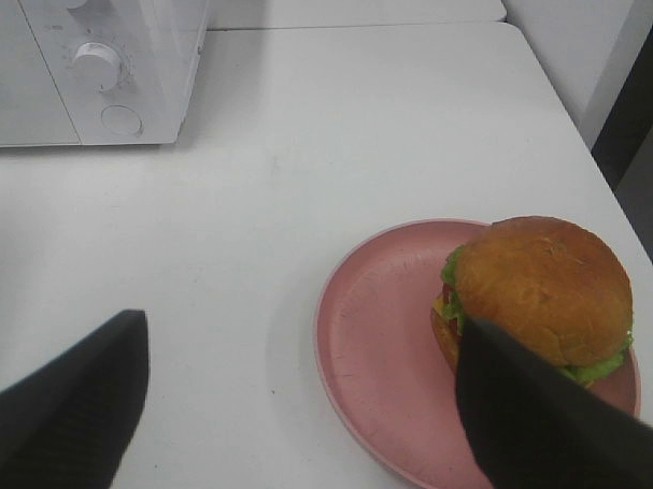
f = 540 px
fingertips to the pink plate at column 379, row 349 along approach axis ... 21.7 cm.
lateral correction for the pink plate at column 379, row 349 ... Right.
